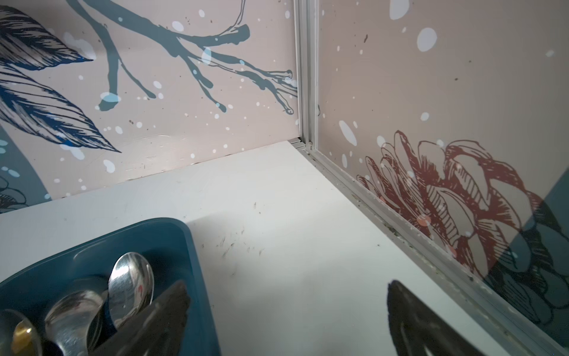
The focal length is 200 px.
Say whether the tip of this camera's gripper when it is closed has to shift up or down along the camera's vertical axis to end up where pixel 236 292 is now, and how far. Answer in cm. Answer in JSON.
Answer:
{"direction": "down", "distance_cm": 6.0}

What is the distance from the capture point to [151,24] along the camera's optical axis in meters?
0.367

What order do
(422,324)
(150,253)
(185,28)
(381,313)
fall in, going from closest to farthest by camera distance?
(422,324) → (381,313) → (150,253) → (185,28)

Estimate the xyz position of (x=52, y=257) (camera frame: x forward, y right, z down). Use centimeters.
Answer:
(17.7, -20.5, 6.7)

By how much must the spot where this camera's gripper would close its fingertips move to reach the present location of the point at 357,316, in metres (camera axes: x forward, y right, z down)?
(0.089, 0.069, 0.069)

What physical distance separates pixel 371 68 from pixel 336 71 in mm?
92

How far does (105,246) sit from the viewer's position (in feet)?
0.640

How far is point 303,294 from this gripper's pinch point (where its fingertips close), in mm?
124

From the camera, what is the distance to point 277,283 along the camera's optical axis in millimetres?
212

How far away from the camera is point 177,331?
8.9 centimetres

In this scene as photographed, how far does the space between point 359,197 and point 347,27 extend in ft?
0.955

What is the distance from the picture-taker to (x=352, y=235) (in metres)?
0.259

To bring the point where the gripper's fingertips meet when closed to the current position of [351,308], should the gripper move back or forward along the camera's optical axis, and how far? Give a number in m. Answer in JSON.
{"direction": "forward", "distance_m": 0.094}

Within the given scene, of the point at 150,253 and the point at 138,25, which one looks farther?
the point at 138,25

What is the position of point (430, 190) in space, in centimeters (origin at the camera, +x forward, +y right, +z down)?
(28.4, 21.2, 1.8)

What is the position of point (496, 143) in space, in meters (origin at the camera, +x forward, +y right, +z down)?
(0.205, 0.221, -0.032)

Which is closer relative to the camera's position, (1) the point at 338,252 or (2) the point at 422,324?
(2) the point at 422,324

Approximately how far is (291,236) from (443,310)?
0.535 ft

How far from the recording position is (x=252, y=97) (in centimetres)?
49.6

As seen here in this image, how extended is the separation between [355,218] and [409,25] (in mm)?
240

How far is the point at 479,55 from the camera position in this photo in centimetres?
19.8

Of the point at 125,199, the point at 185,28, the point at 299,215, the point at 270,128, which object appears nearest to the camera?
the point at 299,215

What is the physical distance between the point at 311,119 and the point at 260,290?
0.415 meters

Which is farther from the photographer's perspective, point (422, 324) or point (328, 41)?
point (328, 41)

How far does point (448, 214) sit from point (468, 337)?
146 mm

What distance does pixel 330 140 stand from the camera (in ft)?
1.571

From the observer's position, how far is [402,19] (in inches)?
10.01
